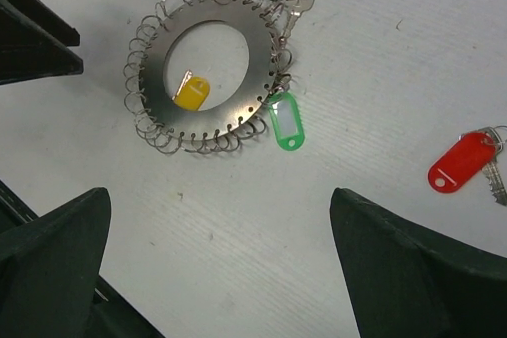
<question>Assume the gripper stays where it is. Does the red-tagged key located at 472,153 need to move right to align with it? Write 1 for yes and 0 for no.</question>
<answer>0</answer>
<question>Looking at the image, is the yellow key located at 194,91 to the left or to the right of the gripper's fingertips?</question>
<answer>left</answer>
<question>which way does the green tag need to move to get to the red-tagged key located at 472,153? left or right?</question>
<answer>right</answer>
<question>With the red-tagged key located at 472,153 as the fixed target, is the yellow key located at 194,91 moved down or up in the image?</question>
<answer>down</answer>
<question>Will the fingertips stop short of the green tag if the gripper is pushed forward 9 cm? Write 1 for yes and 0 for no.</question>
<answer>1</answer>
